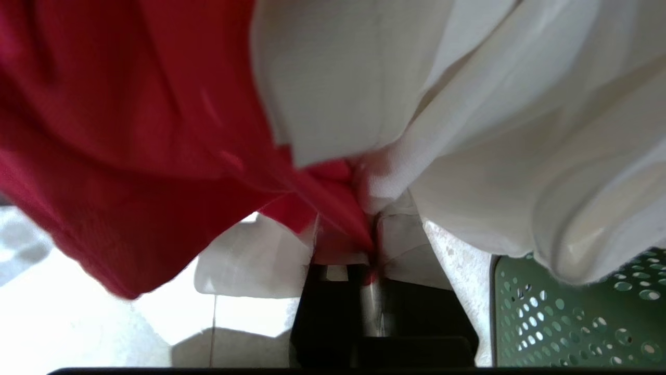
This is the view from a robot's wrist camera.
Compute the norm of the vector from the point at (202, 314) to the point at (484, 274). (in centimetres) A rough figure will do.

51 cm

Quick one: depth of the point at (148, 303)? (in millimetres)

450 mm

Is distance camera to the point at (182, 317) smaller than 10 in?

no

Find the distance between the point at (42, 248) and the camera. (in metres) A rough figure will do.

0.40 m

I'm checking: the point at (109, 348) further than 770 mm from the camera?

no

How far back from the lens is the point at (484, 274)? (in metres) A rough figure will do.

0.65 m

